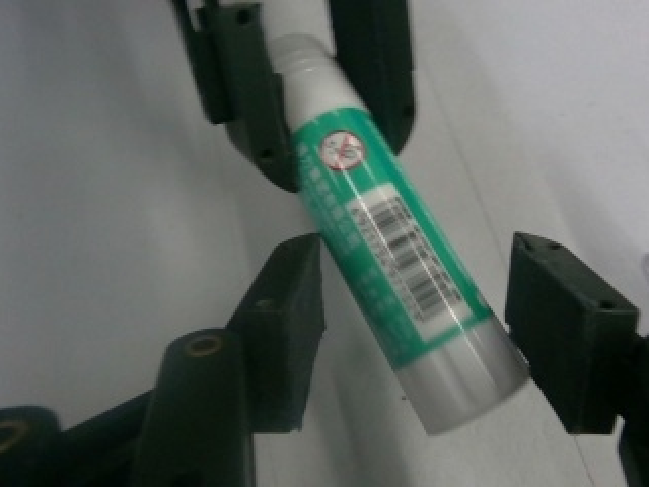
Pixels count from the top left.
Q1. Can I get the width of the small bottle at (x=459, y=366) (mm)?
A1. 22 millimeters.

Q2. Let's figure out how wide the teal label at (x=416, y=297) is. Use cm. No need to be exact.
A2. 2 centimeters.

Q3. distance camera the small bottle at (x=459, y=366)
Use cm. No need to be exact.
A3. 9 centimeters.

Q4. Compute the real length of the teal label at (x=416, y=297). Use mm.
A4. 56 millimeters.

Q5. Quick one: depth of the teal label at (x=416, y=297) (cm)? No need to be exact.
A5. 9 centimeters.

